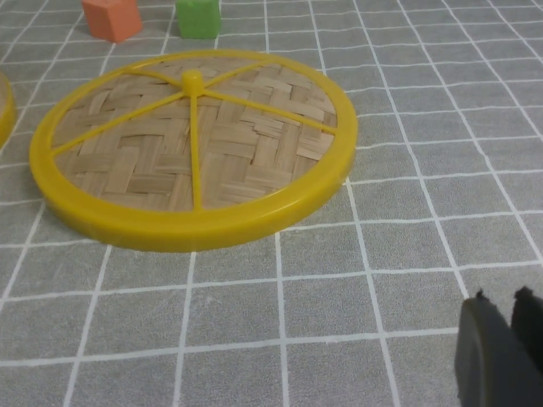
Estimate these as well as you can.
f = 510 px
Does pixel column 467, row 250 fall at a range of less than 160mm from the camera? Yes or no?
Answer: no
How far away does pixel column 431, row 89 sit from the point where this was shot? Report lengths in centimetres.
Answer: 42.0
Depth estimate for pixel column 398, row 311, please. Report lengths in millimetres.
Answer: 262
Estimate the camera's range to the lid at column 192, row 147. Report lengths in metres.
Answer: 0.325
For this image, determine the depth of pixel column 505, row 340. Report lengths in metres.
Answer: 0.098
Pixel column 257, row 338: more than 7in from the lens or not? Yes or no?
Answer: yes
